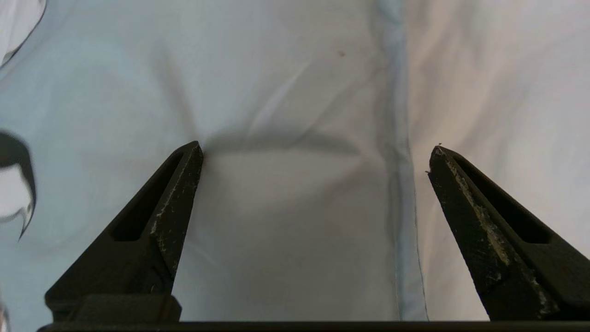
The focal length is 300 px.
Prompt: Please report the distance between the lens and point [572, 174]. A rough figure will do. Write numbers in words.
Response: sixteen centimetres

Prompt: How far is point [513, 107] from me, looking through this camera? A rough figure will do. Write numbers in words.
Response: eighteen centimetres

Prompt: Estimate, in the real 3D scene, the distance from point [460, 32] to point [513, 107]. A rough figure will do. Write numbers in words.
Response: six centimetres

Prompt: Nearer to camera: point [451, 69], or point [550, 210]?
Response: point [550, 210]

